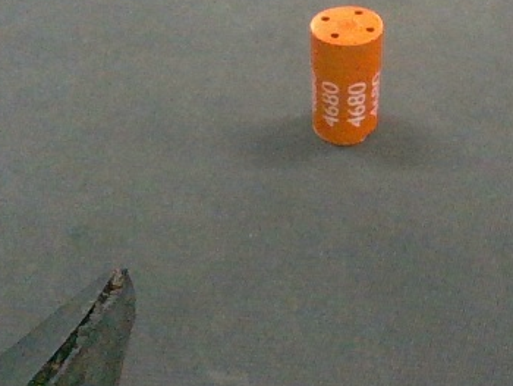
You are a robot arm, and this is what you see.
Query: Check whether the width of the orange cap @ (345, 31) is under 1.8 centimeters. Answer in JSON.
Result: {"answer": false}
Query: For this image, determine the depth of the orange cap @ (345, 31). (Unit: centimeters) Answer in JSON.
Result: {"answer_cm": 35}
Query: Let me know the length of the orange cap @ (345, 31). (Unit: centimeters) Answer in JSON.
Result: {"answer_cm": 9}
